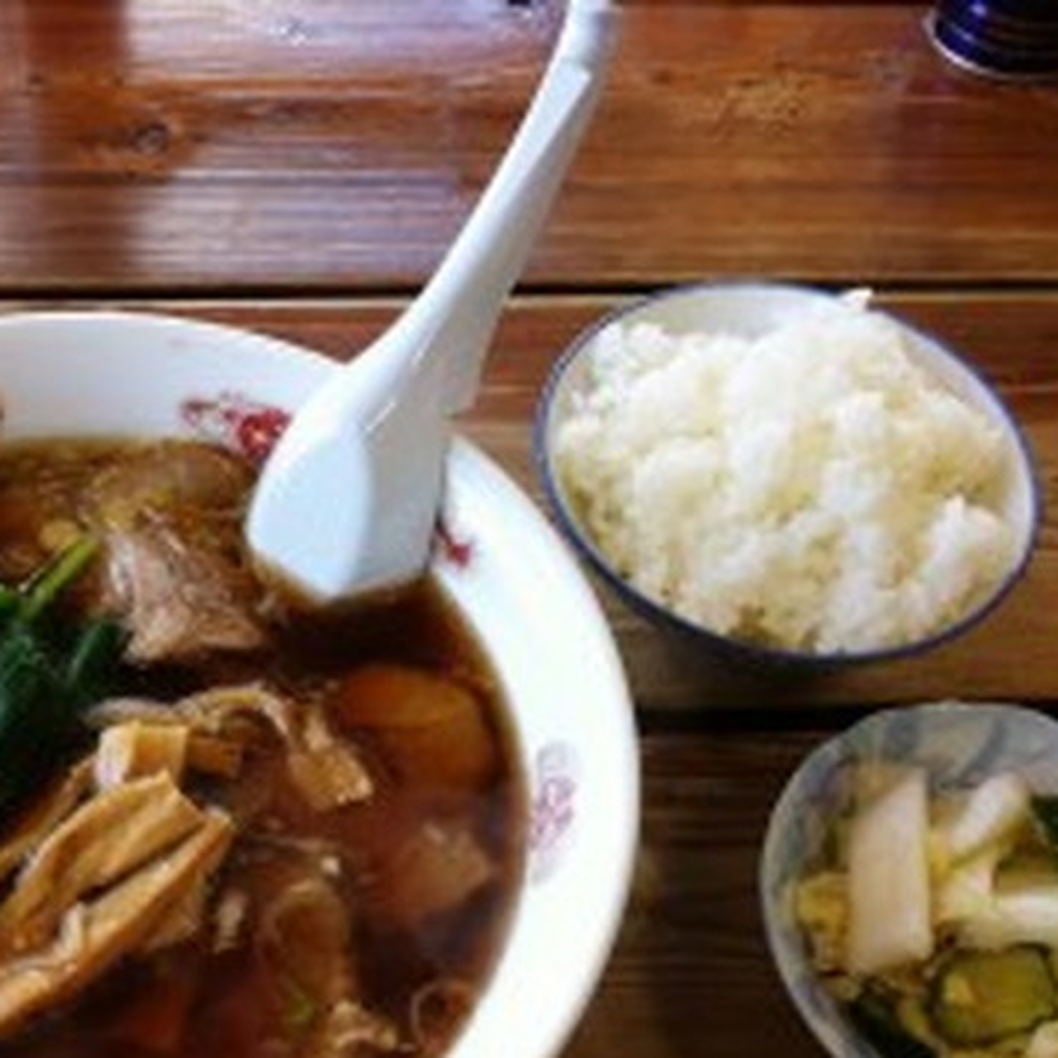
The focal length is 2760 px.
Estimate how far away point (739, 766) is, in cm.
63.1
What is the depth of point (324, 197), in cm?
76.4
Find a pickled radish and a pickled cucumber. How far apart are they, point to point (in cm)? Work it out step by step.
Pickled radish: pixel (890, 878), depth ≈ 57.6 cm
Pickled cucumber: pixel (991, 994), depth ≈ 56.5 cm
Gap in the image plane ≈ 2.9 cm
Depth gap = 57.6 − 56.5 = 1.1 cm
Straight-line distance = √(gap in the image plane² + depth gap²) = √(2.9² + 1.1²) = 3.1 cm
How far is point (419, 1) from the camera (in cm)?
83.9
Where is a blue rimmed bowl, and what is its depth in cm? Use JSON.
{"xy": [754, 324], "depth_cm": 68.8}
